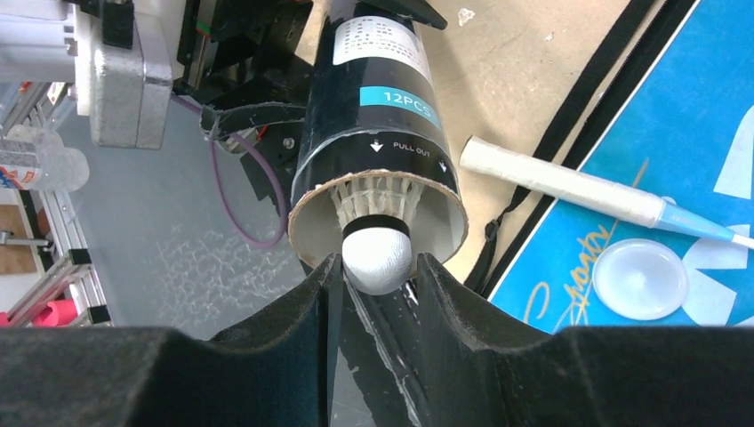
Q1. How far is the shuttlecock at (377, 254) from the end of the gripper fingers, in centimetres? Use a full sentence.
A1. The straight-line distance between the gripper tips and the shuttlecock at (377, 254) is 1.9 cm.

